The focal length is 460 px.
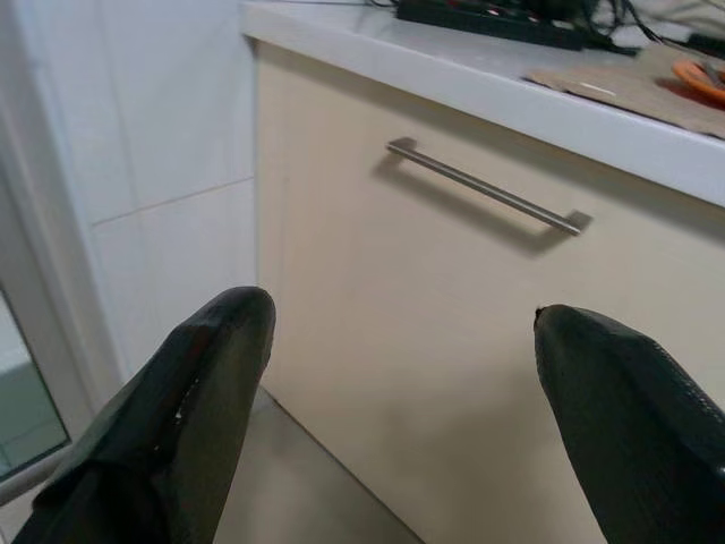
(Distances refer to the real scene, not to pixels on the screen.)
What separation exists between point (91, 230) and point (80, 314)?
5.14 inches

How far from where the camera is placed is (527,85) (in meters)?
0.35

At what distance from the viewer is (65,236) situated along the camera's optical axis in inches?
21.18

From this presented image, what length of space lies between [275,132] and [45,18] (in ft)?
0.81

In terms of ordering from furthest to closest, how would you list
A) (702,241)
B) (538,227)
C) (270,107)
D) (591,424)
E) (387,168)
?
(270,107) → (387,168) → (538,227) → (702,241) → (591,424)

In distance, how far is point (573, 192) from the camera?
361 millimetres

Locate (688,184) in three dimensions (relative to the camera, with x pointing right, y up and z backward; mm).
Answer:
(217, 60, -305)

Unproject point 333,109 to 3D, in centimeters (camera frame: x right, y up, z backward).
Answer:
(-3.6, 18.0, -50.1)

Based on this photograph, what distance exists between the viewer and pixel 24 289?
24.23 inches

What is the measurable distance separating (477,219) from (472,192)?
0.03 metres

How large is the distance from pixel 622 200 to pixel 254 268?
58.8 centimetres

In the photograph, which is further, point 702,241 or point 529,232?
point 529,232

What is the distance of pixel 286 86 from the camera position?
534 mm

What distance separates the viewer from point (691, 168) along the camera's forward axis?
30.1cm

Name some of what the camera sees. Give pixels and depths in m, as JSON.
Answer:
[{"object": "steel bar handle", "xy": [487, 187], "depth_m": 0.396}]

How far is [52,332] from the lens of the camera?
661mm

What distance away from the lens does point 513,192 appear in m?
0.39

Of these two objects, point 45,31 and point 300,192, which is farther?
point 300,192
